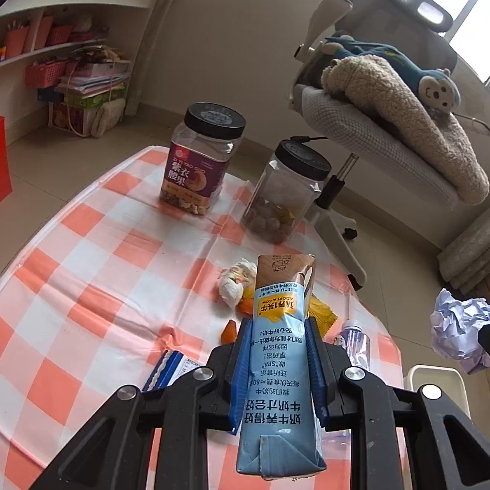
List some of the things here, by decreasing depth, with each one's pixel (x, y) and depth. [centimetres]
- white trash bin: [449, 380], 44.9 cm
- blue monkey plush toy: [435, 89], 38.2 cm
- plastic jar: [292, 179], 36.4 cm
- beige fleece cushion: [369, 83], 36.1 cm
- yellow snack bag: [324, 316], 35.5 cm
- clear plastic bottle: [352, 337], 32.2 cm
- plastic jar: [202, 147], 31.9 cm
- blue white packet: [171, 364], 23.1 cm
- blue white packet: [277, 440], 7.5 cm

